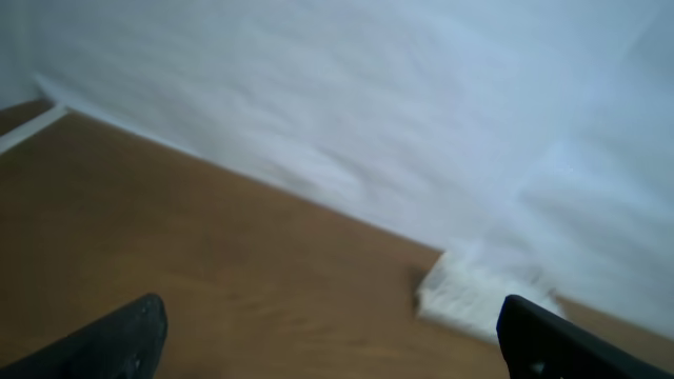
Estimate the distance from the camera to the point at (411,240).
A) 37.3 cm B) 66.7 cm
Answer:
B) 66.7 cm
Is the point at (83,341) nearer to the camera than the point at (646,190), or the other way round?
A) the point at (646,190) B) the point at (83,341)
Answer:
B) the point at (83,341)
Estimate the camera's range to the point at (276,81).
A) 36.4 cm B) 132.8 cm C) 56.0 cm D) 86.3 cm
Answer:
C) 56.0 cm
Distance of the point at (378,265) from the lens?
A) 57.4 cm B) 39.7 cm
Answer:
A) 57.4 cm
